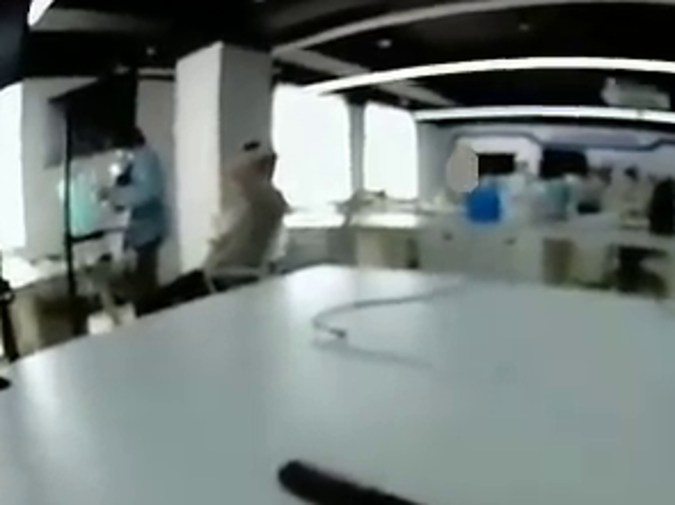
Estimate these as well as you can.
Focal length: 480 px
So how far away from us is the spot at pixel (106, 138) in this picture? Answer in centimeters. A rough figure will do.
Roughly 180 cm from the viewpoint.
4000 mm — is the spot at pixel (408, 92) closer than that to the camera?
no
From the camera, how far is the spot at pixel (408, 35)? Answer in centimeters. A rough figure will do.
Looks like 410 cm.
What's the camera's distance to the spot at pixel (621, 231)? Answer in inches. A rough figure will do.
Estimated at 104 in.
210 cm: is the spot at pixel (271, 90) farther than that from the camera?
yes
